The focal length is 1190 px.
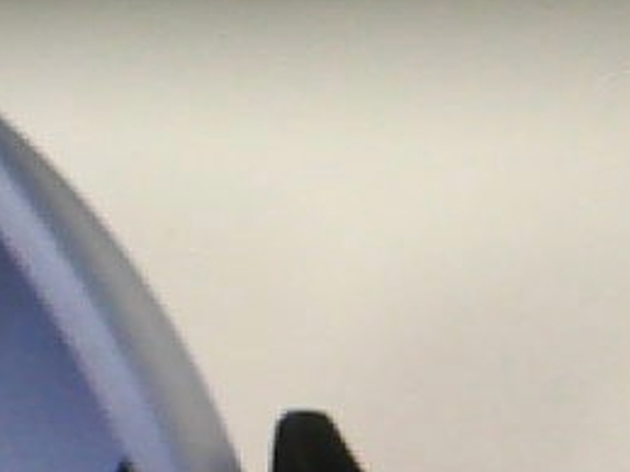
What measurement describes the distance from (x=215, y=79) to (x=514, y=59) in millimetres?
81

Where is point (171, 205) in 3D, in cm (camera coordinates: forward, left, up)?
(34.0, 4.1, 0.9)

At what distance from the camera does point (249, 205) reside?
334 mm

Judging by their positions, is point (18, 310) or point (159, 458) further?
point (18, 310)

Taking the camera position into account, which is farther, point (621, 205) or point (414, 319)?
point (414, 319)

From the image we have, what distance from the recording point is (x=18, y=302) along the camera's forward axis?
0.139 meters

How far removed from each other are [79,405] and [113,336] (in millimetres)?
47

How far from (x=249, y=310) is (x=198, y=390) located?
0.232 metres

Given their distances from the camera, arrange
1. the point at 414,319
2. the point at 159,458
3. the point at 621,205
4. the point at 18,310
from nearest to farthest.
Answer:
the point at 159,458 < the point at 18,310 < the point at 621,205 < the point at 414,319

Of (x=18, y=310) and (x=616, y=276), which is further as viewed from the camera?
(x=616, y=276)

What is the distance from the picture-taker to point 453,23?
12.07 inches

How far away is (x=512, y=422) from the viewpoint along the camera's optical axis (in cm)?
33.5

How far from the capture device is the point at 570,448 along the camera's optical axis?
13.13 inches

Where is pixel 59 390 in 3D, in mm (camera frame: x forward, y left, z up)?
(139, 30, -18)

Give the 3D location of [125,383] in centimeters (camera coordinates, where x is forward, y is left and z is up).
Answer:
(9.4, 1.5, -1.2)

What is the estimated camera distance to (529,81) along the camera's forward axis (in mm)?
307

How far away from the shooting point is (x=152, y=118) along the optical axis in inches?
13.12

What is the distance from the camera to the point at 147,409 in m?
0.095

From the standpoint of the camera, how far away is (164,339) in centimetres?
11.3

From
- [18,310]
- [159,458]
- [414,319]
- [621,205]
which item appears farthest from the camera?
[414,319]

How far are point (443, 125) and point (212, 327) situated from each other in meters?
0.091

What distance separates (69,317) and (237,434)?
270 millimetres

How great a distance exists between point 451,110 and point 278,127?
1.86 inches
